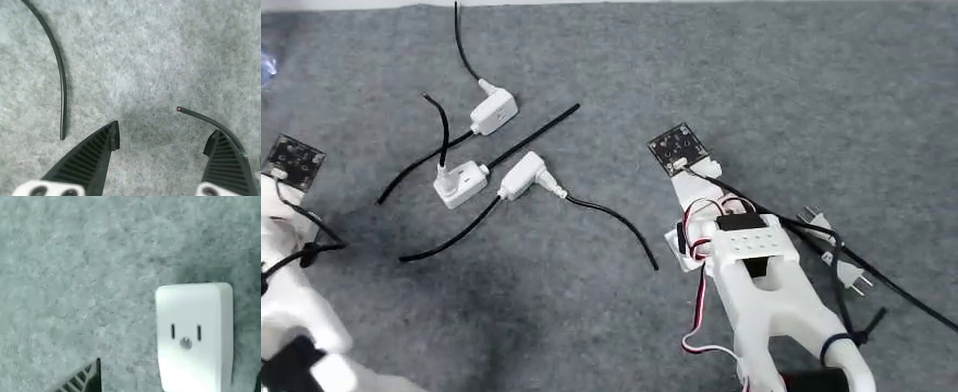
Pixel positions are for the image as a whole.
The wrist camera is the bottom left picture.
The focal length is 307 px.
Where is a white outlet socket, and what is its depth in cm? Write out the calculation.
Pixel: (193, 338)
Opposite edges: (157, 350), (233, 347)
Span in pixels = √((233 - 157)² + (350 - 347)²) = 76 px
True span ≈ 3.5 cm
Distance from the camera = focal length × true span / span in pixels = 307 × 3.5 / 76 = 14.1 cm
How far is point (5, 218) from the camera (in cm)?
24.7
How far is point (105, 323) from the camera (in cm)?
19.0
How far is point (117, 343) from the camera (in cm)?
18.4
